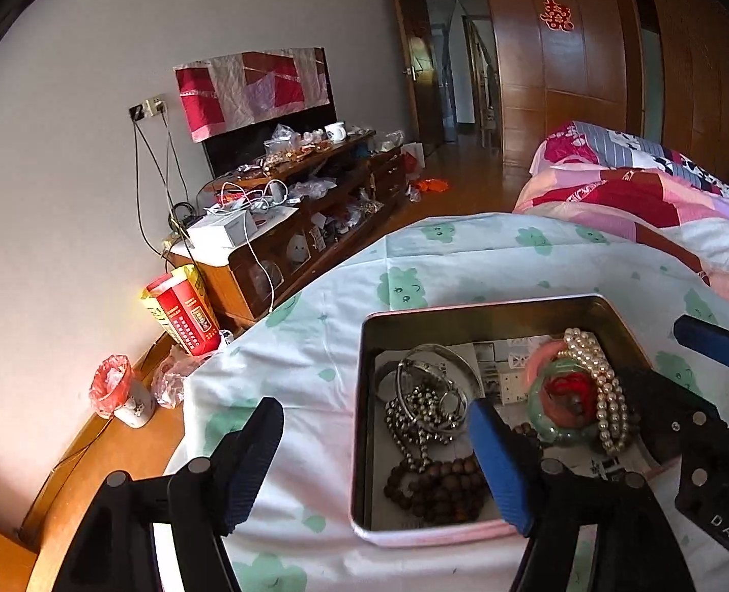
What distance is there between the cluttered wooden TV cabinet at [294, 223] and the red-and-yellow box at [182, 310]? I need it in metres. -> About 0.547 m
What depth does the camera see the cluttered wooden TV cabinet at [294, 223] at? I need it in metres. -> About 1.173 m
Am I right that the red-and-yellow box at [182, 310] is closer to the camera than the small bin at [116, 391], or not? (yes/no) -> No
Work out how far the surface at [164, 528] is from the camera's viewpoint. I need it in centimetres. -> About 14.4 cm
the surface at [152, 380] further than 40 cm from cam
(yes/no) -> Yes
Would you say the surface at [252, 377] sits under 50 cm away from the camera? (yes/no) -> Yes
